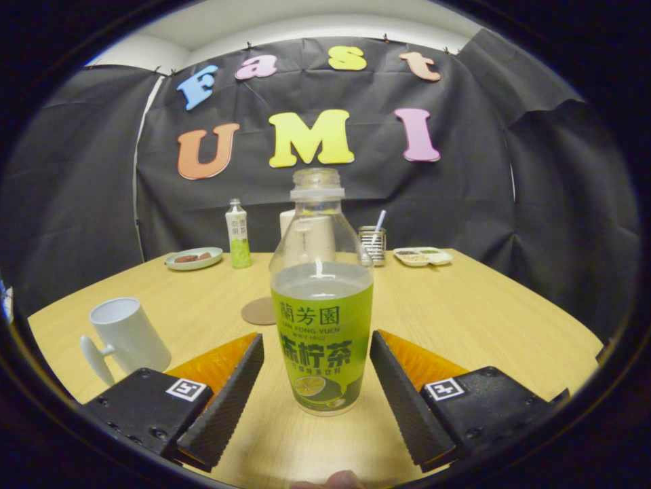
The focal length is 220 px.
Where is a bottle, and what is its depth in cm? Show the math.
Location: (321, 263)
Endpoints: (272, 293), (372, 290)
Size in the image = √((372 - 272)² + (293 - 290)²) = 100 px
Actual size ≈ 4.9 cm
Distance from the camera = focal length × actual size / size in the image = 220 × 4.9 / 100 = 10.8 cm
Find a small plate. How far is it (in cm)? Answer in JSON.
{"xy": [188, 265], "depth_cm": 52.9}
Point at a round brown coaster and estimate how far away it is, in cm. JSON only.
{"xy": [257, 313], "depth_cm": 31.4}
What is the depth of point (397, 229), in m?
0.744
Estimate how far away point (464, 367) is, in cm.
15.7
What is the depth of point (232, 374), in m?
0.085
